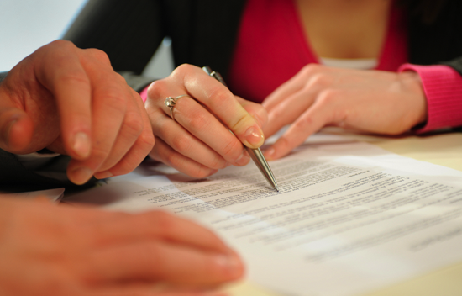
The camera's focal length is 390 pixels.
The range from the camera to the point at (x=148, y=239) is 199 millimetres.
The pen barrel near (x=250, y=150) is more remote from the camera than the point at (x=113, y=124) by 85 millimetres.
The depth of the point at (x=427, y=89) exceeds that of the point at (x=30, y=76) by 170 millimetres.
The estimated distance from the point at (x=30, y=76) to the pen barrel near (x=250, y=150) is 185 millimetres.
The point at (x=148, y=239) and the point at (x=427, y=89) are 396 millimetres apart.
